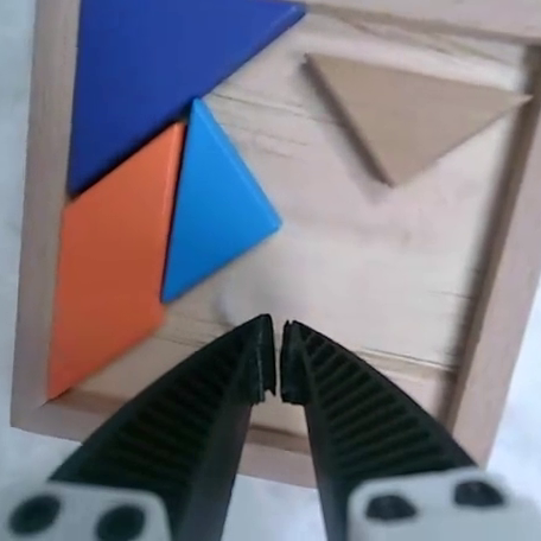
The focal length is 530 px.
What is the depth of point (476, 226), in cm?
13.0
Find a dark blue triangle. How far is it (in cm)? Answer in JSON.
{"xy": [153, 61], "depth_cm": 12.3}
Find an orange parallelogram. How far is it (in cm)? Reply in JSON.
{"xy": [113, 269], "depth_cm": 13.3}
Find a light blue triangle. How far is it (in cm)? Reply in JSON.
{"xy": [212, 209], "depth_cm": 12.8}
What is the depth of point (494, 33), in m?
0.121
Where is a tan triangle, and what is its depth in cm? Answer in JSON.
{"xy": [408, 107], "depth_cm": 12.4}
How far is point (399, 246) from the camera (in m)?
0.132
